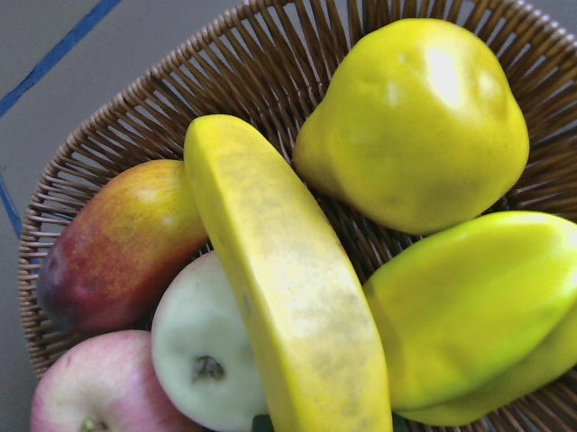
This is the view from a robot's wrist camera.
[request] Suppose the picture is drawn on a screen starting at its bottom row. Which shows up first, the yellow-green oblong fruit at (467, 301) or the stubby yellow fruit at (416, 139)?
[reply] the yellow-green oblong fruit
[request] Would pulling the stubby yellow fruit at (416, 139) to the left bring it closer to the centre of the photo?
[reply] yes
[request] If a hand at the photo's centre reaches for the stubby yellow fruit at (416, 139), does it go right or left?
[reply] right
[request] If the image is read out row by row starting from the top, is the yellow-green oblong fruit at (467, 301) reached after the stubby yellow fruit at (416, 139)?
[reply] yes
